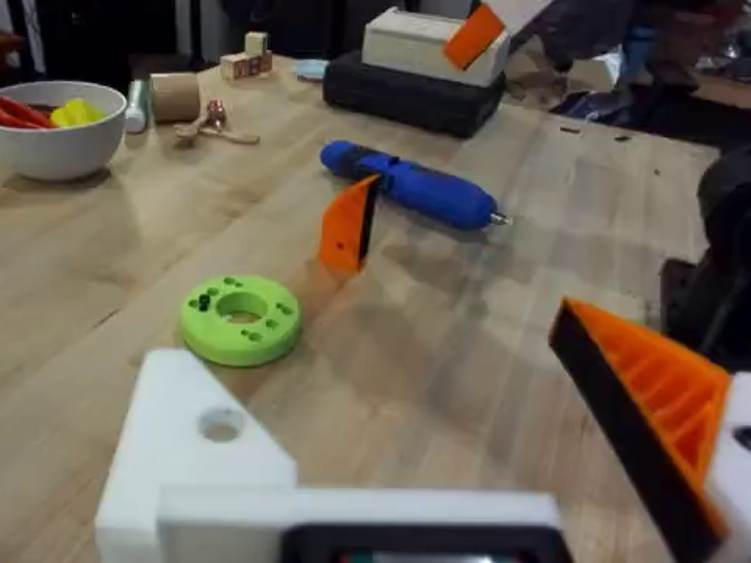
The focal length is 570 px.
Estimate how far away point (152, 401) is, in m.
0.140
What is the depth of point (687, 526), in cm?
13.3
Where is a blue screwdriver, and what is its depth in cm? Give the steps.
Pixel: (427, 190)
Opposite edges: (323, 148), (510, 223)
Span in the image = √((510 - 323)² + (223 - 148)²) = 201 px
True span ≈ 21.9 cm
Depth = focal length × true span / span in the image = 570 × 21.9 / 201 = 62.1 cm
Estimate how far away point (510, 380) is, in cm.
40.8
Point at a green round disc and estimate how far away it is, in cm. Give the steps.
Pixel: (240, 315)
Opposite edges: (182, 320), (299, 320)
Span in the image = 299 - 182 = 117 px
True span ≈ 8.4 cm
Depth = focal length × true span / span in the image = 570 × 8.4 / 117 = 40.9 cm
